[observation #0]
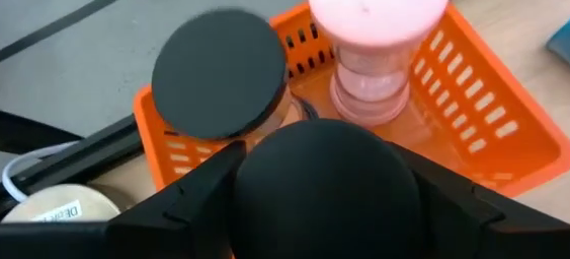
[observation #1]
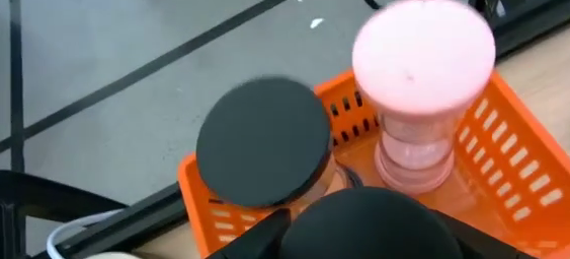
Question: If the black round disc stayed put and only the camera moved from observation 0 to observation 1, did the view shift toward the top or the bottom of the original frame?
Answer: The top.

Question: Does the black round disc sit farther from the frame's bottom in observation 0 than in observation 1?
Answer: Yes.

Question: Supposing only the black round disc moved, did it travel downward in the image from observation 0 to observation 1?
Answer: Yes.

